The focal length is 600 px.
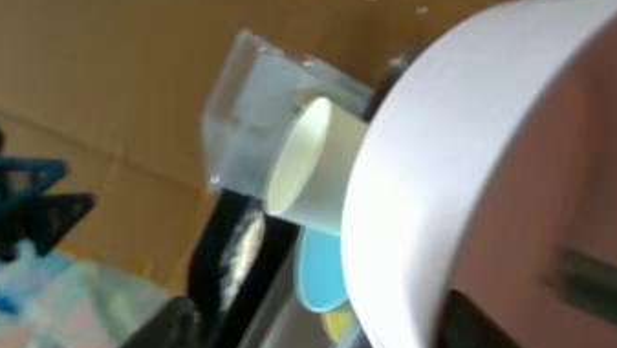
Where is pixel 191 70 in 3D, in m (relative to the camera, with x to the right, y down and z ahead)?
(-0.208, -0.185, 1.044)

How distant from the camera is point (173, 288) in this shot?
1138mm

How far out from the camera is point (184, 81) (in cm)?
104.9

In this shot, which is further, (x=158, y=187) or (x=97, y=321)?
(x=97, y=321)

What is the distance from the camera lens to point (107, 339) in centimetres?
122.5

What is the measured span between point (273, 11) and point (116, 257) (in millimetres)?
554

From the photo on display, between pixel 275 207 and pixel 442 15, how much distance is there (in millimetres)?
227

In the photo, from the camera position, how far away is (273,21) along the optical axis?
3.404 feet

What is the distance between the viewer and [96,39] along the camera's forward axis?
100.0cm

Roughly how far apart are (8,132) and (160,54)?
0.990ft

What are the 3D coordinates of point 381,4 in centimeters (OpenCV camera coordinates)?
(7.7, -17.9, 61.5)

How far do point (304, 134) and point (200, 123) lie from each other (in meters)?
0.751

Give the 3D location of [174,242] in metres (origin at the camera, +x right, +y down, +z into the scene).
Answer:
(-0.258, 0.131, 1.158)

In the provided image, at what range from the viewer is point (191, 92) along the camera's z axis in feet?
3.470

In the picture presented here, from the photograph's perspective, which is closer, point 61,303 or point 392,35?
point 392,35

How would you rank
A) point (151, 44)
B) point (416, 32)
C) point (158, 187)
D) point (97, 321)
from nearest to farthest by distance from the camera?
point (416, 32)
point (151, 44)
point (158, 187)
point (97, 321)

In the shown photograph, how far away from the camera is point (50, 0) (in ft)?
3.167

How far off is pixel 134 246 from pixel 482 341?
44.70 inches

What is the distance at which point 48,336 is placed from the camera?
1.204m

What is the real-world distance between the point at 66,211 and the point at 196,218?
0.535 metres

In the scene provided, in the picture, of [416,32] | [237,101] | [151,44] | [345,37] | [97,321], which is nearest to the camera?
[416,32]

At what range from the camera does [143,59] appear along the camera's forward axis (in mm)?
1025

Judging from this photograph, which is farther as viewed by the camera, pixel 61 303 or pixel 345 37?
pixel 61 303
